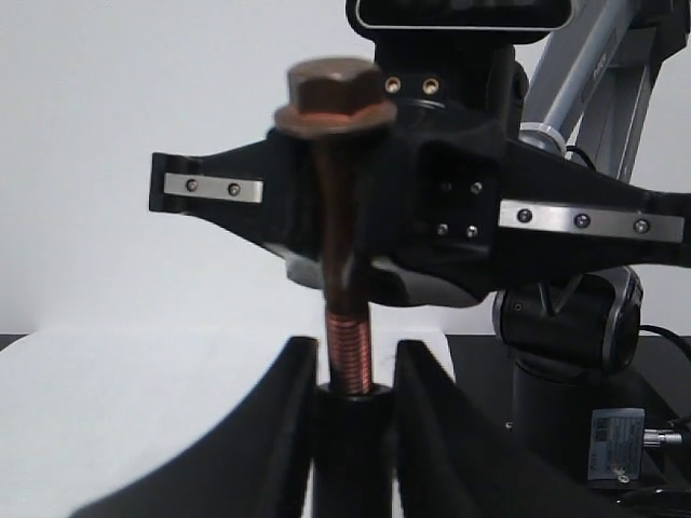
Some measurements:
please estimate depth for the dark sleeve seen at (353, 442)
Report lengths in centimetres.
The dark sleeve seen at (353, 442) sits 10.5cm from the camera.
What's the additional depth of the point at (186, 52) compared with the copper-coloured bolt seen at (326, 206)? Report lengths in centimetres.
Depth-wise, the point at (186, 52) exceeds the copper-coloured bolt seen at (326, 206) by 55.1cm.
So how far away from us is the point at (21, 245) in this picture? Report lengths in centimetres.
The distance from the camera to the point at (21, 245) is 74.7cm.
